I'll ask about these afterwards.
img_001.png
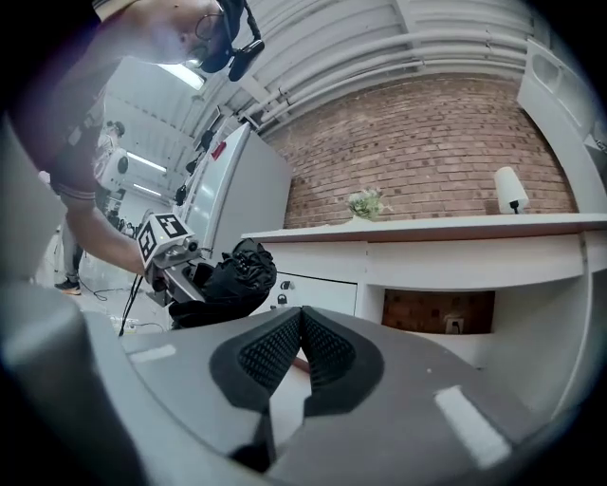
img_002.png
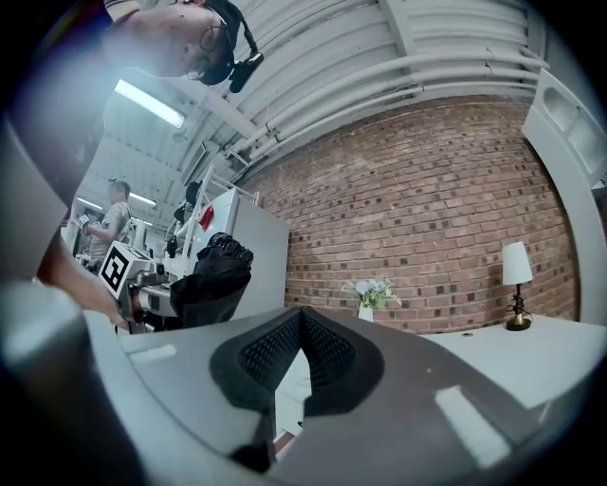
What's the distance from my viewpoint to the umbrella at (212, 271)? 6.9 in.
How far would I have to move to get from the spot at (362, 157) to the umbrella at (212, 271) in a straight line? 49.7 in.
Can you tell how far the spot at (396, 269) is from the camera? 28.6 in.
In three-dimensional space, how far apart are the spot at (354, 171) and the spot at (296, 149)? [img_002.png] 35.2 in.
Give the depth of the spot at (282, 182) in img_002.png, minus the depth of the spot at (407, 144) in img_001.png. 30.8 in.
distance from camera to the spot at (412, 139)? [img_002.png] 32.2 in.
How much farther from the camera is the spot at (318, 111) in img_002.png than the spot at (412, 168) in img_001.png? 15.5 in.
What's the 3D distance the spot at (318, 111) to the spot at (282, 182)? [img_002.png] 32.0 in.
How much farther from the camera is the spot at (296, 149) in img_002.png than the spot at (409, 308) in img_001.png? 39.4 in.
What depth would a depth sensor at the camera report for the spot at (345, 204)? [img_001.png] 35.9 in.
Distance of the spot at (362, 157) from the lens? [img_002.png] 40.6 in.
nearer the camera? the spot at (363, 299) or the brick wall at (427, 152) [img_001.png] The spot at (363, 299).
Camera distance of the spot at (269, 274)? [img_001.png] 7.4 in.
